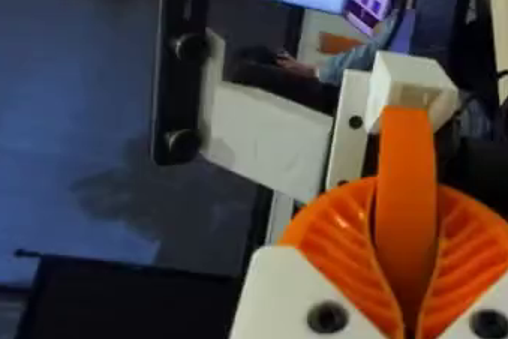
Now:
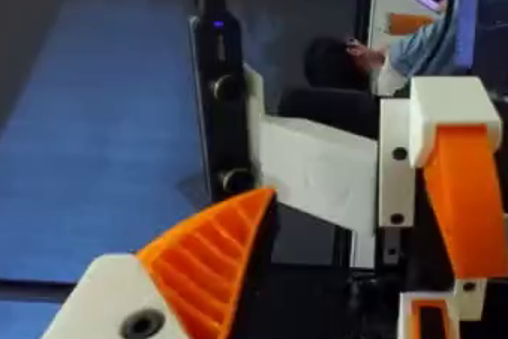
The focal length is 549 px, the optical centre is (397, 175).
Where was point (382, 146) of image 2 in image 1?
[339, 115]
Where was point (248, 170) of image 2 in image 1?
[196, 133]
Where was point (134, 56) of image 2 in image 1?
[42, 41]
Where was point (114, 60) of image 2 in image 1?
[19, 43]
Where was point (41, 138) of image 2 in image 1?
out of view
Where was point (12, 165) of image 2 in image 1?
out of view
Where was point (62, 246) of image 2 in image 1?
out of view
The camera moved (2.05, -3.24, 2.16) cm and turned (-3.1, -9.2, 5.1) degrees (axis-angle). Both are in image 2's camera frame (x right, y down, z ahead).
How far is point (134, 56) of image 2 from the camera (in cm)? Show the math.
In image 1: (42, 41)
Lens distortion: small
Without the rotation = (42, 41) rotated by (3.1, 9.2, -5.1) degrees = (142, 48)
Shift in x = 142 - 134 = 8 px, too small to triangulate
Depth ≈ 222.0 cm
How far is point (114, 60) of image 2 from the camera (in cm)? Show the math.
In image 1: (19, 43)
Lens distortion: small
Without the rotation = (19, 43) rotated by (3.1, 9.2, -5.1) degrees = (123, 53)
Shift in x = 123 - 114 = 9 px, too small to triangulate
Depth ≈ 220.7 cm
